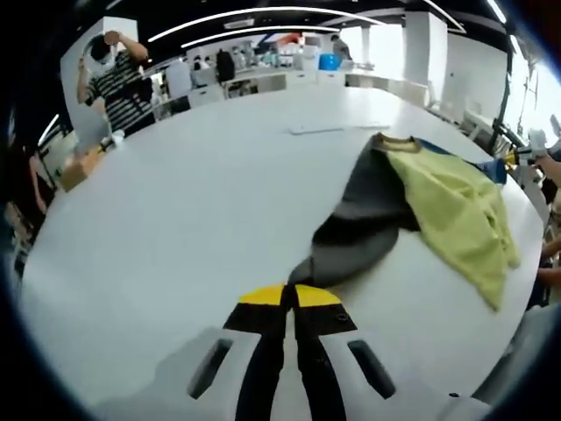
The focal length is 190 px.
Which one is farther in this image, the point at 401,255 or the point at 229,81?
the point at 229,81

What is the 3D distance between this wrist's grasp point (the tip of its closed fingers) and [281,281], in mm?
57

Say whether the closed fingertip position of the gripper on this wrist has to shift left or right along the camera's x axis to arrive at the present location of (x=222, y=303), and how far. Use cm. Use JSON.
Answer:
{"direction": "left", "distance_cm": 6.3}

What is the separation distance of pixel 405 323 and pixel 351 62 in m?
3.904

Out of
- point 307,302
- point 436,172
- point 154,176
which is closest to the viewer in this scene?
point 307,302

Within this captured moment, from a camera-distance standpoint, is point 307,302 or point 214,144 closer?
point 307,302

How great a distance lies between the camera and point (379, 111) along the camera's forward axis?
54.1 cm

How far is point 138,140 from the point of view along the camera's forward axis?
1.942 feet

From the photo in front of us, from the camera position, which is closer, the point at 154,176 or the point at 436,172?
the point at 436,172

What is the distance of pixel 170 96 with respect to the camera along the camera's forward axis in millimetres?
1598

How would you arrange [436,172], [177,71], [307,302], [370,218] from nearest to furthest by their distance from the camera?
1. [307,302]
2. [370,218]
3. [436,172]
4. [177,71]

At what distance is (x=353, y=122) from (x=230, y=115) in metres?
0.411

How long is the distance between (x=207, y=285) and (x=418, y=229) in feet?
0.870

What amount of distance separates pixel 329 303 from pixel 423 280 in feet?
0.494

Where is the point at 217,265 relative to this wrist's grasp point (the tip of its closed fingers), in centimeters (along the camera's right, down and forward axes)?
(-7.6, 1.5, 6.7)

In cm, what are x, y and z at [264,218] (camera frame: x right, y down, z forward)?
(-3.0, 1.6, 23.5)

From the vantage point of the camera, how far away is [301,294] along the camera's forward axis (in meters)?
0.096

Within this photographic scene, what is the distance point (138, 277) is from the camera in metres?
0.175

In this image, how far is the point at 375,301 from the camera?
15.0 cm

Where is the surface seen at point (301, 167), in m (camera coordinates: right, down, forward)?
(0.024, -0.067, 0.310)

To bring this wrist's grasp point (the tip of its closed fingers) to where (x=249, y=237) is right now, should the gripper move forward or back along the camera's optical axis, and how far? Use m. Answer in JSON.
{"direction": "forward", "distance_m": 0.092}

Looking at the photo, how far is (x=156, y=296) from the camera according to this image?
0.526 feet

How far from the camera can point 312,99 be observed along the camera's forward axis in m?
0.643

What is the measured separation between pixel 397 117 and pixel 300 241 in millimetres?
591

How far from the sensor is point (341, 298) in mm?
157

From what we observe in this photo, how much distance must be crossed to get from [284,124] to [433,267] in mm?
453

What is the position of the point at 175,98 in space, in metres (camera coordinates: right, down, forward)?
(-1.306, -1.255, 1.609)
